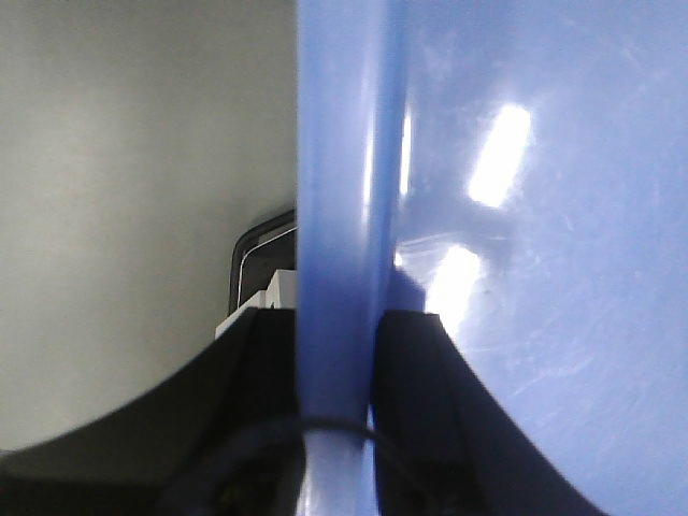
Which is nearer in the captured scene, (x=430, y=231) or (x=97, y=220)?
(x=430, y=231)

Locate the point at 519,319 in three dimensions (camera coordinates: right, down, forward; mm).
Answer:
(44, 20, 126)

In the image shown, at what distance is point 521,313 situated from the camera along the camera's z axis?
0.412 feet

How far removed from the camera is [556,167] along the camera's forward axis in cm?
11.7

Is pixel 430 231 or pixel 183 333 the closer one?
pixel 430 231

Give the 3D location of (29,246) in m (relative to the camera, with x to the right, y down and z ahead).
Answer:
(-0.588, 0.023, 1.041)

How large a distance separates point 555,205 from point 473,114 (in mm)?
28

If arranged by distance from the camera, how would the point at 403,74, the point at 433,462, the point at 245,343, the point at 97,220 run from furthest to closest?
the point at 97,220 > the point at 403,74 > the point at 245,343 > the point at 433,462

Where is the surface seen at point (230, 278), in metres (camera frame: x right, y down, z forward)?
(-0.197, 0.086, 1.029)

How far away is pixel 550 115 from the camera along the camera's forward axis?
0.11 metres

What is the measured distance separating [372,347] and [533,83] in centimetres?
6.4

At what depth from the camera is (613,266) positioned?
12.3cm

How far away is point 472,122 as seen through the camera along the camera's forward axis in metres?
0.11

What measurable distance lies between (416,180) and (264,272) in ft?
2.89

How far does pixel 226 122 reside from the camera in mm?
945

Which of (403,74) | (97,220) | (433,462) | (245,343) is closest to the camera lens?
(433,462)

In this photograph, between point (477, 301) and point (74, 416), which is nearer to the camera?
point (477, 301)

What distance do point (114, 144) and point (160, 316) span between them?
0.36 m

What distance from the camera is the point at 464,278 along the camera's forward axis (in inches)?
4.87

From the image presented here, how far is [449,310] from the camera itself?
0.423 feet

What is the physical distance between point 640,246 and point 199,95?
0.88 m

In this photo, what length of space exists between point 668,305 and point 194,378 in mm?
114

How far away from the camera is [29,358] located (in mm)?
1122
